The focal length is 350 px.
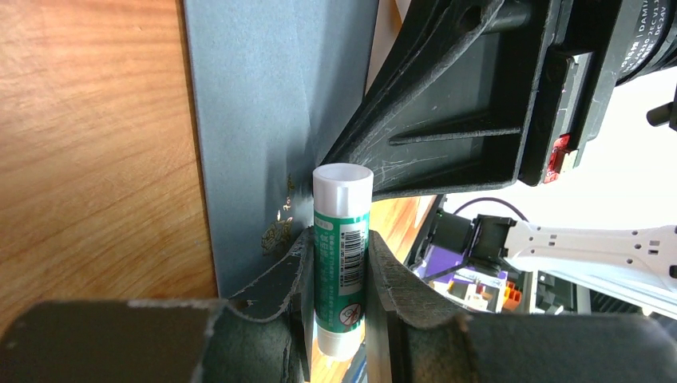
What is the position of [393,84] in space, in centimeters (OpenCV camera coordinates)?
(1.7, -3.9, 12.2)

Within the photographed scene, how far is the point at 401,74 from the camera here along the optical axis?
0.12m

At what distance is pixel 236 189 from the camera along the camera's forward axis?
0.322ft

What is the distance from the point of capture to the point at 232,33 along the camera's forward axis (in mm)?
79

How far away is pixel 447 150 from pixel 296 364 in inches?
3.83

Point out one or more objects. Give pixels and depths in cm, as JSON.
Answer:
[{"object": "green-and-white glue stick", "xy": [342, 256], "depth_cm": 11.5}, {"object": "letter", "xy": [263, 104], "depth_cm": 9.7}]

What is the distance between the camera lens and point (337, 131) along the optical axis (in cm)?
14.6

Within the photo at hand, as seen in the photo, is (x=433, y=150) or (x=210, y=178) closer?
(x=210, y=178)

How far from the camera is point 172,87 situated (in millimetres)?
70

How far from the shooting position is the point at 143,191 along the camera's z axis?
72mm

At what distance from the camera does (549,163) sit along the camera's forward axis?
0.434ft

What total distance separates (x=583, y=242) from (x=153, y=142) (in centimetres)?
49.0

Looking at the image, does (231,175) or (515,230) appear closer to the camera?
(231,175)

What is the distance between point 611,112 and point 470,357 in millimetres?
800

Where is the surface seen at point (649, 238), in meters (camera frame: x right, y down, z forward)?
(0.330, 0.048, 0.370)

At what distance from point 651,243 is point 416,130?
393 mm

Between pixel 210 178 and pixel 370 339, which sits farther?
pixel 370 339

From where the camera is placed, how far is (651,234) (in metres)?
0.37
